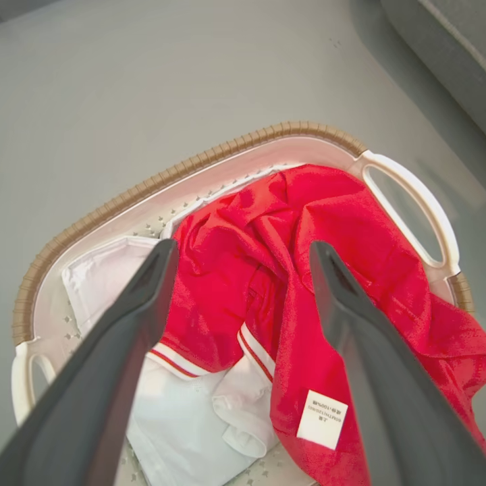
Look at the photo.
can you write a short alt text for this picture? a gripper reaches over a laundry basket holding red and white clothes on a grey floor.
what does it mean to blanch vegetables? boil them briefly, then cool them in ice water
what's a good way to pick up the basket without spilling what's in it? lift it level by both handles
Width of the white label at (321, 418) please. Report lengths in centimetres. 2.6 centimeters
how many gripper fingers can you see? two
